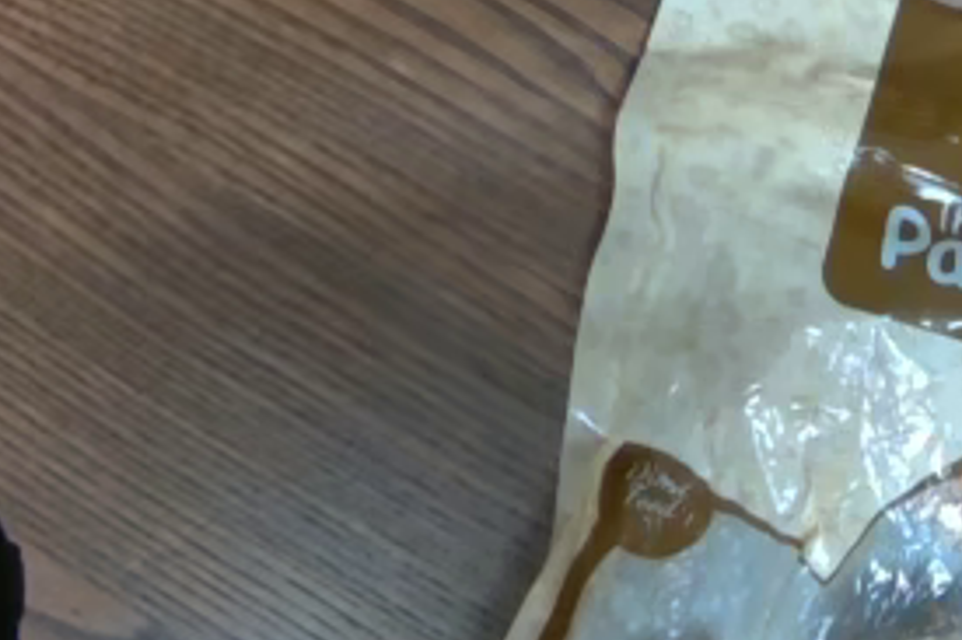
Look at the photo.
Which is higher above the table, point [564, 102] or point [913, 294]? point [913, 294]
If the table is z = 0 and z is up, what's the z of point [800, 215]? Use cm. approx. 2.3 cm
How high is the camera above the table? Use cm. approx. 22.8 cm
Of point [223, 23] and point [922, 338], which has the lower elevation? point [223, 23]
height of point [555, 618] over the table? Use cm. approx. 1.7 cm
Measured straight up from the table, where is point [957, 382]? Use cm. approx. 2.7 cm
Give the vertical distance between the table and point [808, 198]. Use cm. approx. 2.2 cm
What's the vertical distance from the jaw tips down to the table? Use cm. approx. 13.4 cm
